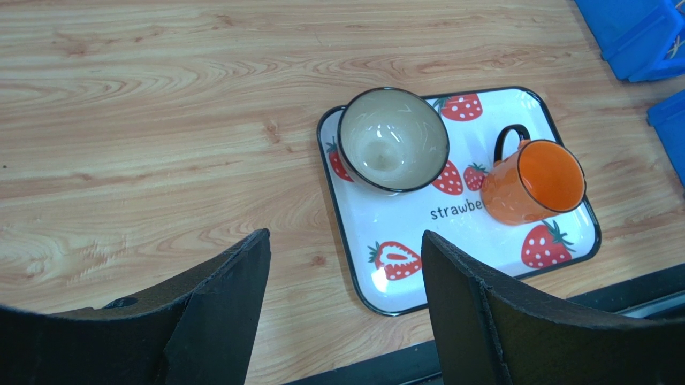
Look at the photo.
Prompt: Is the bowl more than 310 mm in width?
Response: No.

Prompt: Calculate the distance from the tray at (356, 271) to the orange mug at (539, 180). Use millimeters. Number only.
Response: 265

